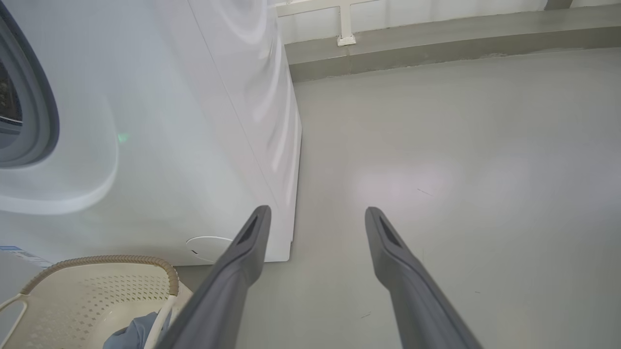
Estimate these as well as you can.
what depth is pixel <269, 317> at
Roughly 364 millimeters.
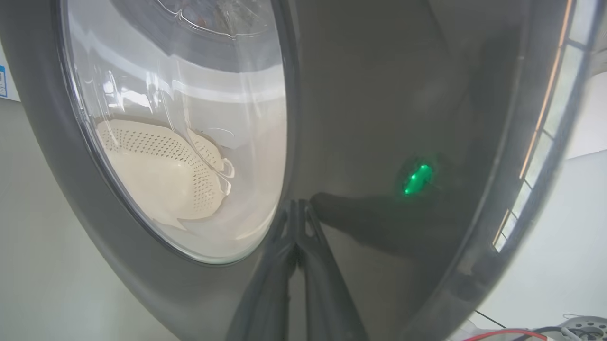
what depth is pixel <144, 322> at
Roughly 461 millimeters.
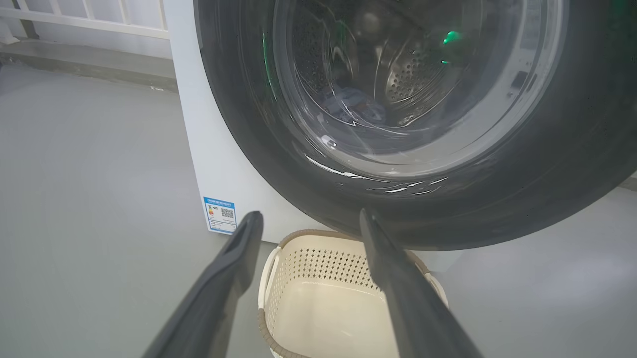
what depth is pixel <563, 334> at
Roughly 498 millimeters.
